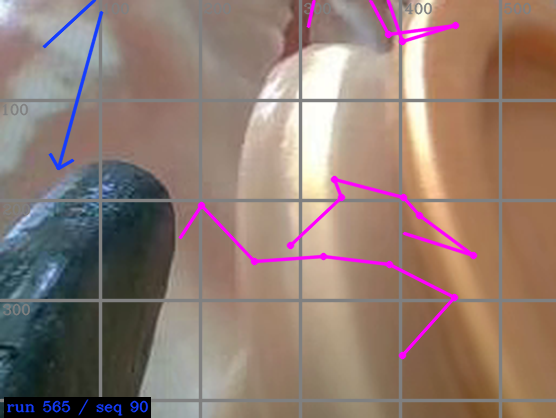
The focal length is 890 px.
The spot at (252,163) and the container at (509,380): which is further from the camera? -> the spot at (252,163)
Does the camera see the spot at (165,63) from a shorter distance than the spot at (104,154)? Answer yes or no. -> no
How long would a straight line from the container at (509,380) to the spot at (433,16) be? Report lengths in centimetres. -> 4.9 cm
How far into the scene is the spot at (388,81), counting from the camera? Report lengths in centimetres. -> 9.3 cm
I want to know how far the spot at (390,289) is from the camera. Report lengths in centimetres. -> 8.2 cm
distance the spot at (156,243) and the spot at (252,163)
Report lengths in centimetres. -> 2.5 cm
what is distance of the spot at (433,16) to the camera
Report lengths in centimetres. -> 10.1 cm
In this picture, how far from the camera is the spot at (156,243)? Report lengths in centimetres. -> 9.8 cm
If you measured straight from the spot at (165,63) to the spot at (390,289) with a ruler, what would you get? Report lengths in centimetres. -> 9.5 cm
